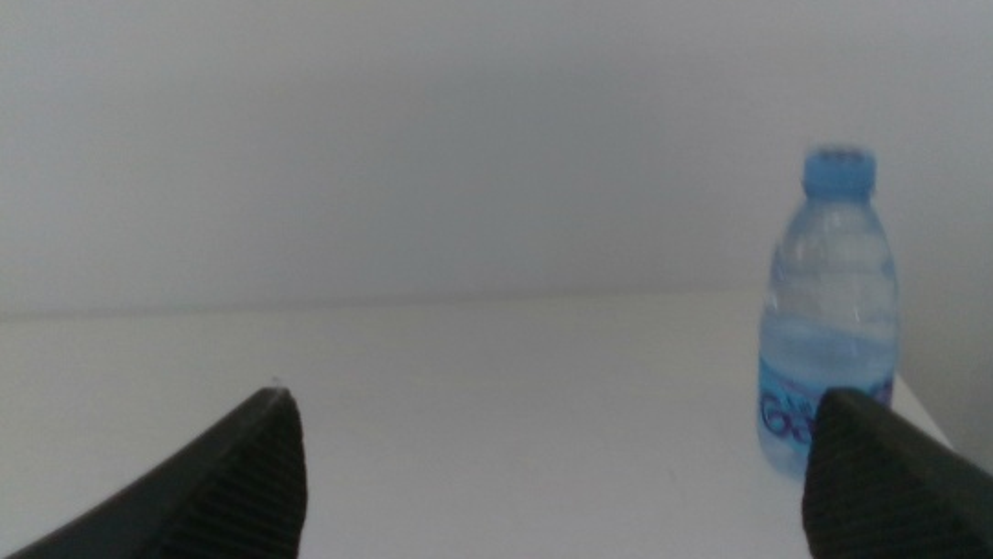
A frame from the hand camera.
What's the left-right separation from the fingertips to the bottle? No need to be exact.
=> 0.14 m to the right
Give the along-axis distance from the fingertip plane to the bottle. No need to be exact.
=> about 0.25 m
